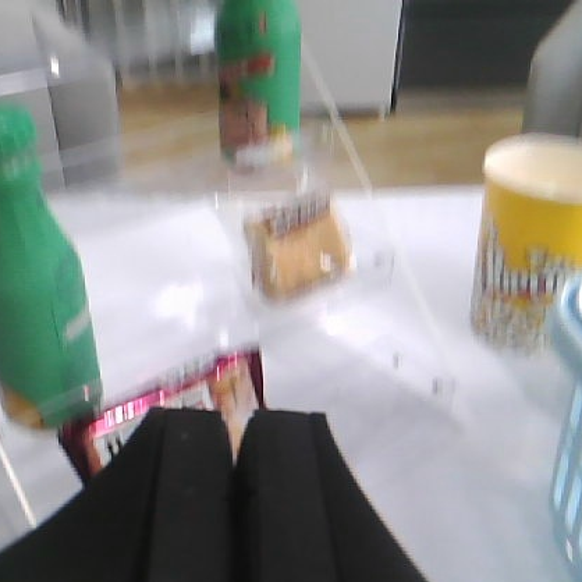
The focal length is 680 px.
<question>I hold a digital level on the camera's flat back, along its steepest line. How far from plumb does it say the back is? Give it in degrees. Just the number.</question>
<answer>34</answer>
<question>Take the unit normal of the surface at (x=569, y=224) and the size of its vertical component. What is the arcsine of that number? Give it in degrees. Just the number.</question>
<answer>13</answer>
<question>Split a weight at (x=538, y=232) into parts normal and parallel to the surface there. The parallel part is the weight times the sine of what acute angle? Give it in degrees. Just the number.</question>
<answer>79</answer>
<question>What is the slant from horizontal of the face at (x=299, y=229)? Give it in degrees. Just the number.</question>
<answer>69</answer>
